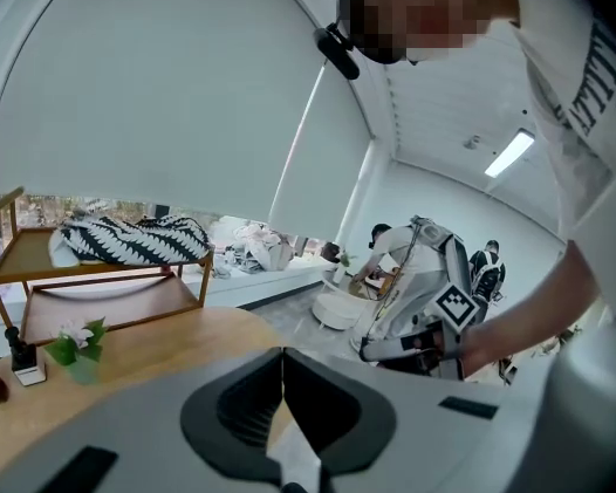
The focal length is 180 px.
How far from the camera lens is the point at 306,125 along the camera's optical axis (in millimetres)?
1454

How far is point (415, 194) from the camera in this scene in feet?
11.271

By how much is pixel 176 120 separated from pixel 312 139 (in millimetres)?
1222

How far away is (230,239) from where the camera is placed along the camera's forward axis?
4.552 ft

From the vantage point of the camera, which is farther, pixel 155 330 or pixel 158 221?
pixel 158 221

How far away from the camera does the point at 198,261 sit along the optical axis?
0.525 metres

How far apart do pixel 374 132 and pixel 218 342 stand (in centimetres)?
341.1

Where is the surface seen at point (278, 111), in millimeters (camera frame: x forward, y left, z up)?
(1154, 193, 1012)

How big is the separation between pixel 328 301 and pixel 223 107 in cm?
181.7

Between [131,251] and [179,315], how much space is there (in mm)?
332

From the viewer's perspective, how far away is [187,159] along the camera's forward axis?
2.592ft

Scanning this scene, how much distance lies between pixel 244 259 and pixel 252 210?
39.1 centimetres

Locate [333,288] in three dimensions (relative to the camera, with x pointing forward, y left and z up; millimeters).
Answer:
(1549, -229, -373)

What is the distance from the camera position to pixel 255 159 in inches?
46.27

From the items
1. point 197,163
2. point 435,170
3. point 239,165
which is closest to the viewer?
point 197,163

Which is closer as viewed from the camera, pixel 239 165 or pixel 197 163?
pixel 197 163

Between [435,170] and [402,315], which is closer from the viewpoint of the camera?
[402,315]

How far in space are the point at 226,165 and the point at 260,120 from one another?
41.5cm

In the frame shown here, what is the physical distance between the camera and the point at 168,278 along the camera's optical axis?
2.318 feet

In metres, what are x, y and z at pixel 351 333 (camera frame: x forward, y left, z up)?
(1.827, -0.510, -0.955)

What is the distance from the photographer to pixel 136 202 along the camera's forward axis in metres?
0.633

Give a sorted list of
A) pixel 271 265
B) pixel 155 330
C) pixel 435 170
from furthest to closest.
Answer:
pixel 435 170
pixel 271 265
pixel 155 330

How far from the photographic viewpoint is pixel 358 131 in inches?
91.29
